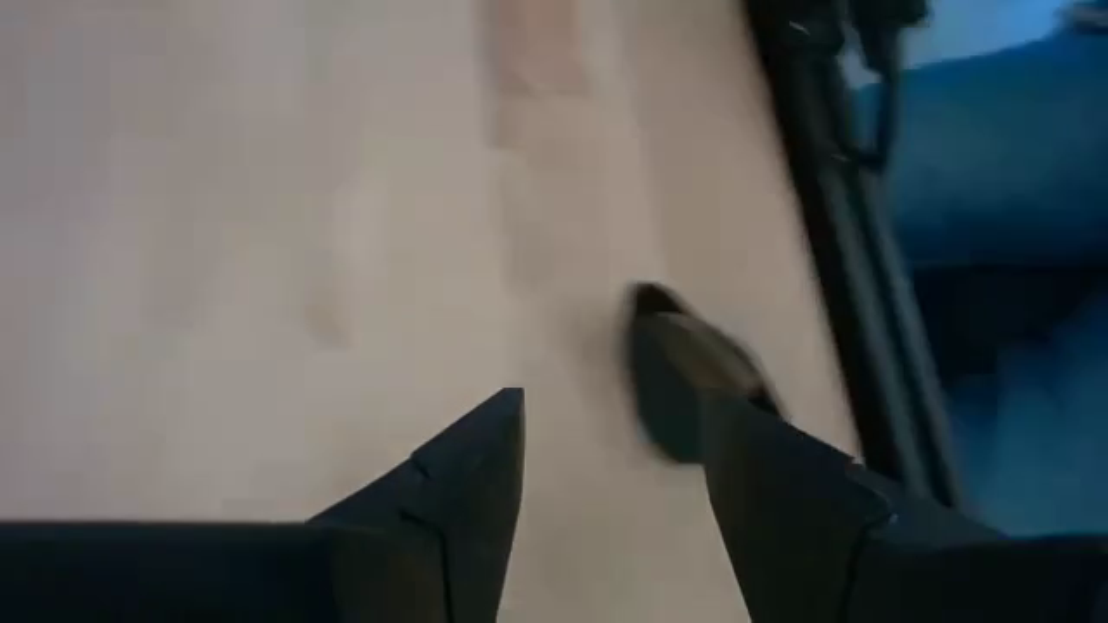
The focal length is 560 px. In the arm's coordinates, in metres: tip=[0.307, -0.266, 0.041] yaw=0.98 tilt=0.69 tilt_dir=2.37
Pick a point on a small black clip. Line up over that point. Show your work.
Small black clip: at (682, 374)
Going straight down, the gripper lands at: (573, 440)
Offset right in the picture ≈ 0.024 m
Offset up in the picture ≈ 0.014 m
Picture right, in the arm's axes = (cos(yaw), sin(yaw)) = (cos(0.98), sin(0.98)) = (0.557, 0.830)
Picture up, in the arm's axes = (-sin(yaw), cos(yaw)) = (-0.830, 0.557)
Move = offset right × picture right + offset up × picture up = 0.024 × (0.557, 0.830) + 0.014 × (-0.830, 0.557) = (0.002, 0.028) m
Goal = tip + move = (0.307, -0.266) + (0.002, 0.028) = (0.309, -0.238) m
Distance to move = √(0.002² + 0.028²) = 0.028 m
Lined up before the move (within 0.02 m)? 0.028 ≥ 0.02, so no
